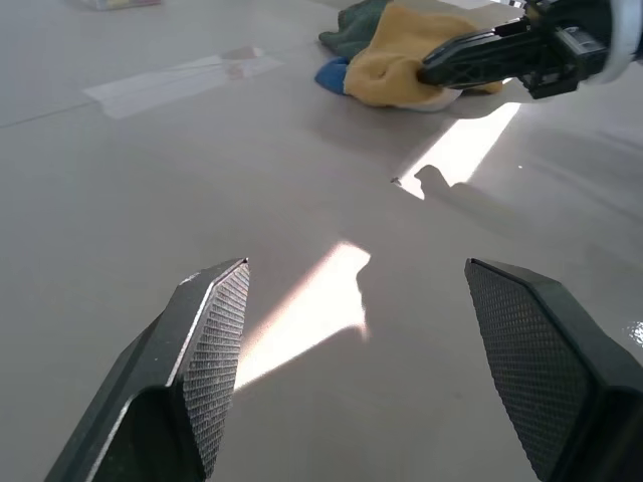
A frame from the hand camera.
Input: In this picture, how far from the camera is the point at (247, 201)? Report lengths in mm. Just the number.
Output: 215
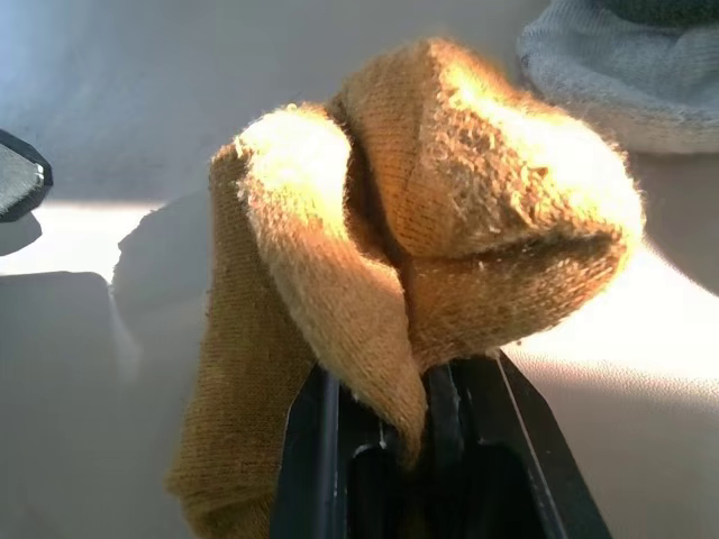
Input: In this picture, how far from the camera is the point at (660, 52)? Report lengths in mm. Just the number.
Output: 113
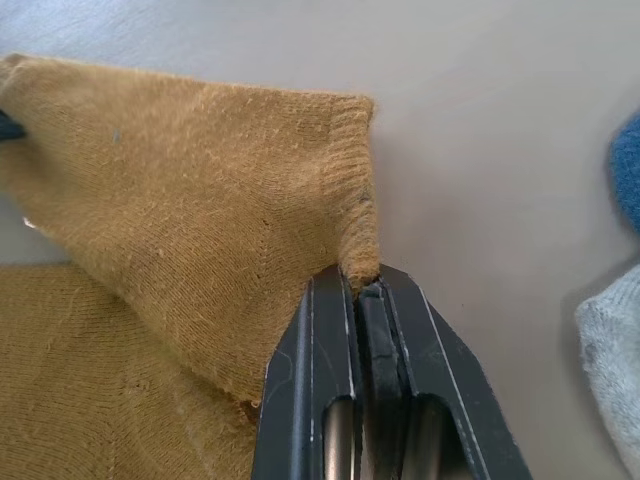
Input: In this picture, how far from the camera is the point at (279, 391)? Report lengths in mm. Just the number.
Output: 59
